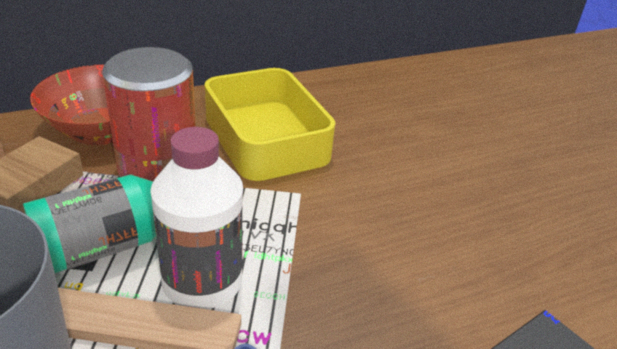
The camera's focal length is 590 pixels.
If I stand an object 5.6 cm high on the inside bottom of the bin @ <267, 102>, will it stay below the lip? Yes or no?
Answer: No
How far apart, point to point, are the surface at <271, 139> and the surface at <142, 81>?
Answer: 12.8 cm
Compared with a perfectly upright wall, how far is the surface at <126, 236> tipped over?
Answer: 2°
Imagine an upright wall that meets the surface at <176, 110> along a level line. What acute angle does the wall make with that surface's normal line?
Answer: 90°
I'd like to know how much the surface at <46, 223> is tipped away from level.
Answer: 31°
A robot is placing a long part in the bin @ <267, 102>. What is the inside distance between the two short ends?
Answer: 12.8 cm
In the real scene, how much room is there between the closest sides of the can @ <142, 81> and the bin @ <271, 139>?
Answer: 3.2 cm
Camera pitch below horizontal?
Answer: 37°
